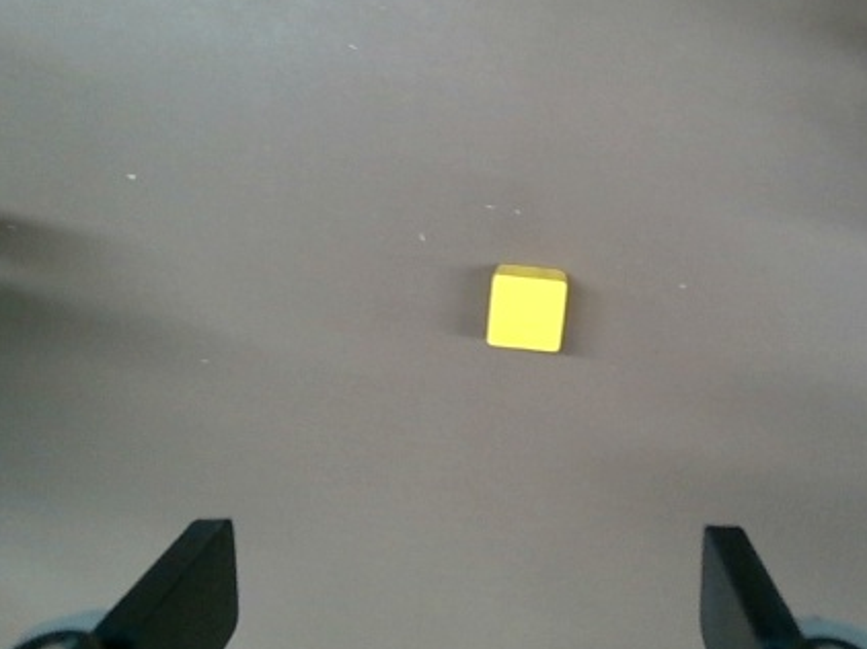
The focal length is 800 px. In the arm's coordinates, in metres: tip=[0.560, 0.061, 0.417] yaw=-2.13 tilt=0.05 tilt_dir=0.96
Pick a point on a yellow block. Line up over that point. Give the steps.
Yellow block: at (526, 313)
Going straight down, the gripper lands at: (533, 281)
Offset right in the image ≈ -0.004 m
Offset up in the image ≈ -0.022 m
Image right, in the arm's axes = (cos(yaw), sin(yaw)) = (cos(-2.13), sin(-2.13)) = (-0.531, -0.848)
Image up, in the arm's axes = (-sin(yaw), cos(yaw)) = (0.848, -0.531)
Move = offset right × image right + offset up × image up = -0.004 × (-0.531, -0.848) + (-0.022) × (0.848, -0.531) = (-0.017, 0.015) m
Target = tip + move = (0.560, 0.061) + (-0.017, 0.015) = (0.543, 0.076) m
Length of the move = √((-0.017)² + 0.015²) = 0.023 m
Already lined up (within 0.02 m)? 0.023 ≥ 0.02, so no
